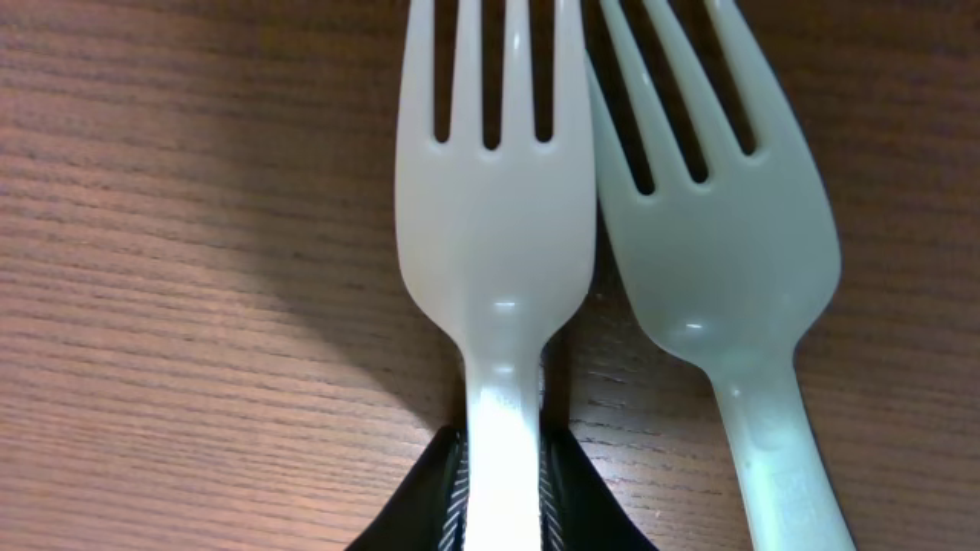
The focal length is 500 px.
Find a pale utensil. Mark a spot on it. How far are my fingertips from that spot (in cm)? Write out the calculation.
Where the fingertips would meet: at (489, 452), depth ≈ 9.5 cm
Pale utensil: at (726, 250), depth ≈ 6.2 cm
Forward = object depth - fingertip depth = 6.2 - 9.5 = -3.3 cm
Right of the fingertips ≈ 3.0 cm
Down from the fingertips ≈ -3.7 cm
Total distance = √(forward² + right² + down²) = √((-3.3)² + 3.0² + (-3.7)²) = 5.8 cm
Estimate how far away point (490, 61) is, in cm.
6.2
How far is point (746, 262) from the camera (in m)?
0.063
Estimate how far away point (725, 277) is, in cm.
6.4
